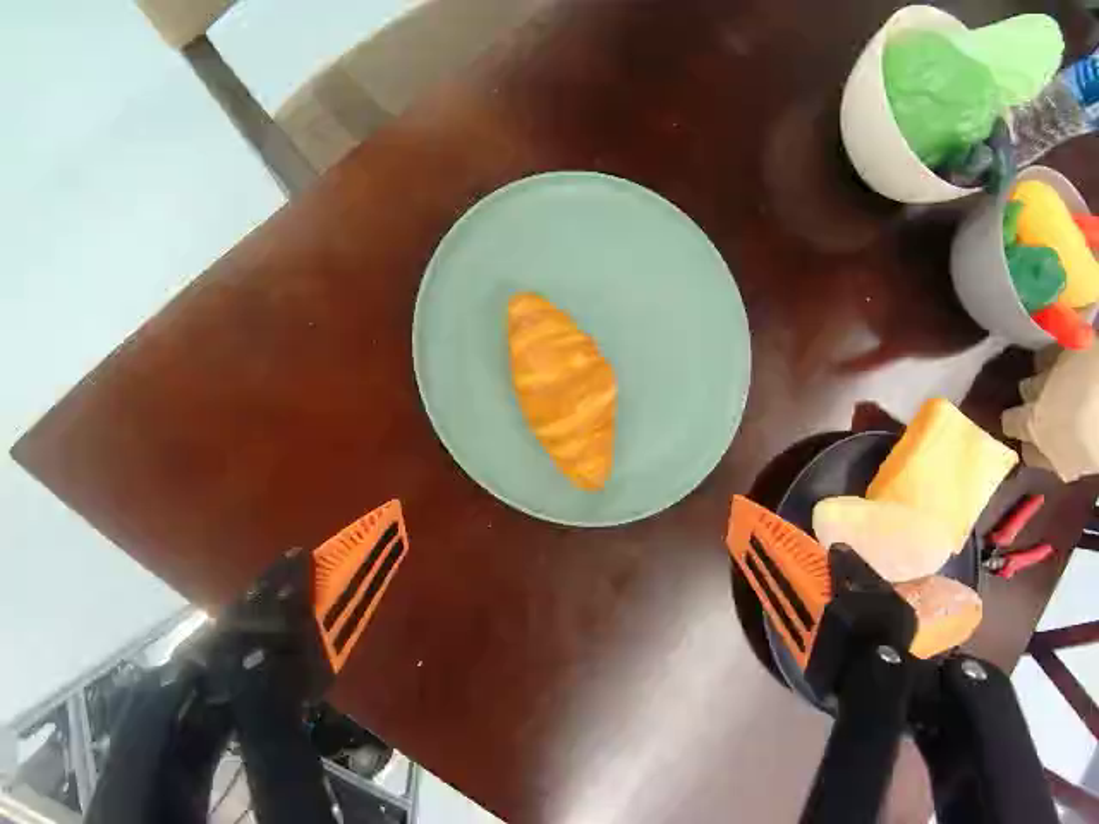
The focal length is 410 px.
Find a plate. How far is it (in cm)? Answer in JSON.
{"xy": [696, 345], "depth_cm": 32.9}
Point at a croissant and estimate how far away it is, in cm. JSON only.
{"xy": [564, 390], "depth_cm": 26.4}
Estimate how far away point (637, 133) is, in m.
0.332
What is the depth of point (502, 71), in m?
0.304
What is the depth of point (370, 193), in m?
0.279
